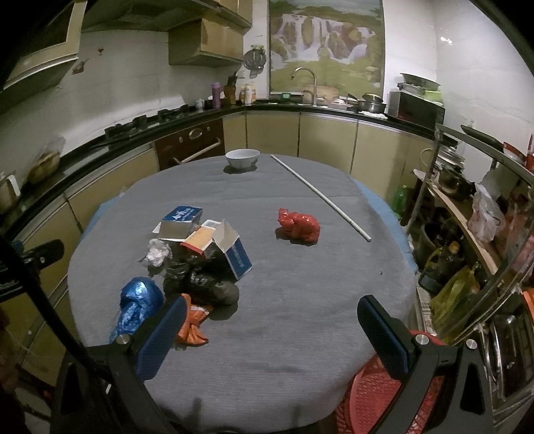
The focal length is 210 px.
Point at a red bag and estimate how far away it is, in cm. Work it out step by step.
Location: (299, 226)
Opposite edges: (278, 221), (319, 231)
Apparent size = sqrt((319 - 278)^2 + (231 - 221)^2) = 42 px
Real size ≈ 7.9 cm
Depth = focal length * real size / apparent size = 210 * 7.9 / 42 = 39.5 cm
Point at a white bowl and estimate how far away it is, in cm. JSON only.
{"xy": [240, 159], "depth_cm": 61.6}
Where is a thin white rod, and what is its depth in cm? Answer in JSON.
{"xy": [338, 210], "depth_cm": 46.3}
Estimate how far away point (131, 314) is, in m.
0.206
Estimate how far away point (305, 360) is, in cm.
21.1
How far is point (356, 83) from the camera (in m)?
1.421
